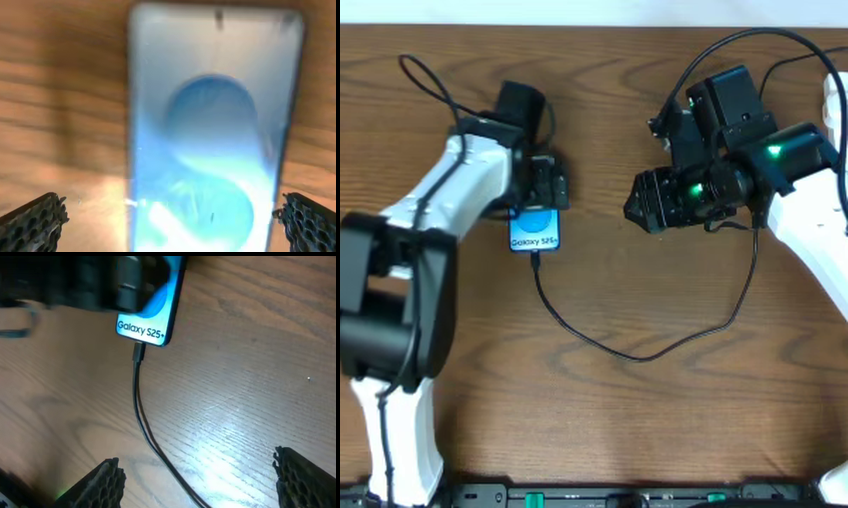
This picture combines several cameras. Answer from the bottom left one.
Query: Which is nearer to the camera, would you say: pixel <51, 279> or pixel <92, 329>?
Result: Pixel <51, 279>.
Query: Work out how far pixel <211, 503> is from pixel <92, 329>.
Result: 264 millimetres.
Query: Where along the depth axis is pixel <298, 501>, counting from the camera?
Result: 62 millimetres.
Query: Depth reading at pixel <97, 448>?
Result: 364 millimetres.
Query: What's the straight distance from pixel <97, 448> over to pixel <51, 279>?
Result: 245 millimetres.
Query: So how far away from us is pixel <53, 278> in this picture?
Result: 185 millimetres.
